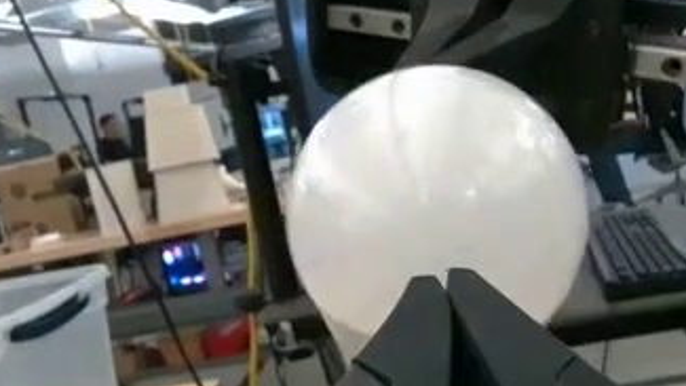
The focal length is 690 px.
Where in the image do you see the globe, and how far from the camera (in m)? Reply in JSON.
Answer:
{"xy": [435, 201], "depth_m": 0.126}

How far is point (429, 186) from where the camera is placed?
127mm

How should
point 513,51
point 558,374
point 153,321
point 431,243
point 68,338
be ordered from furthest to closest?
point 153,321, point 68,338, point 513,51, point 431,243, point 558,374

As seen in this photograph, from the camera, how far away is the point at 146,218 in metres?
2.470

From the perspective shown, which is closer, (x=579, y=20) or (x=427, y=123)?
(x=427, y=123)

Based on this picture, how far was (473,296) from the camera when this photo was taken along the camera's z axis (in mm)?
92

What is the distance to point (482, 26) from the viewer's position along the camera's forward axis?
22.7 centimetres

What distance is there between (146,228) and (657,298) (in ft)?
5.951

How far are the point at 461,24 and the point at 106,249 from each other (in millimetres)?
2357

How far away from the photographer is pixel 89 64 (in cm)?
502.7

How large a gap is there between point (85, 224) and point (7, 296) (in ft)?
5.030

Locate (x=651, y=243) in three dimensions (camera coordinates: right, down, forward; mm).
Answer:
(555, 91, 1193)

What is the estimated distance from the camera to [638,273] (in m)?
1.048

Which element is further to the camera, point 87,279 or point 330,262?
point 87,279

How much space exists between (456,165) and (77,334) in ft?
2.913

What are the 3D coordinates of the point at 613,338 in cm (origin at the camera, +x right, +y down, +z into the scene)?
(41.7, 22.5, 102.9)

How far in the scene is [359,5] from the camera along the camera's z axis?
28.3 centimetres

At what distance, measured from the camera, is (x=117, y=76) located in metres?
5.074
